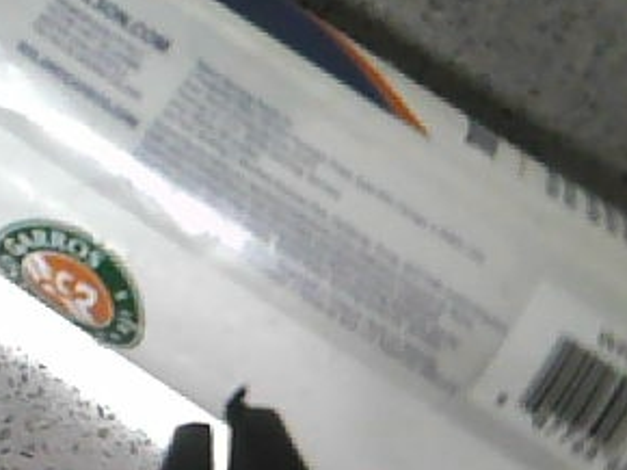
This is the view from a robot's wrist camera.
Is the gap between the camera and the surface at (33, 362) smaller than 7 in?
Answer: No
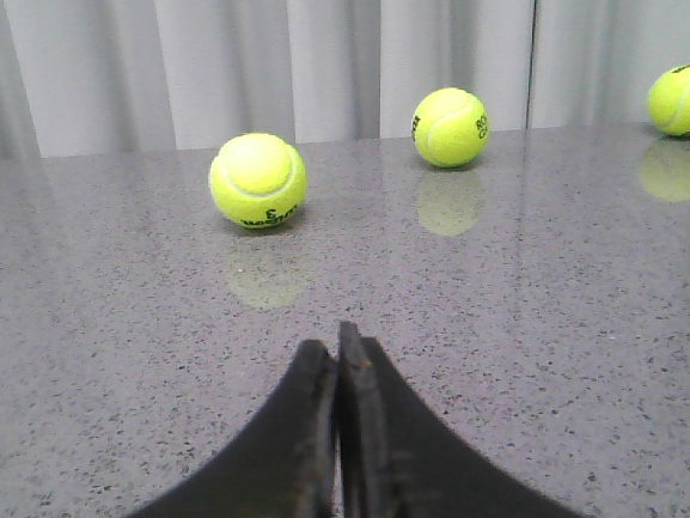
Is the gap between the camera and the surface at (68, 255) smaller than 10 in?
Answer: No
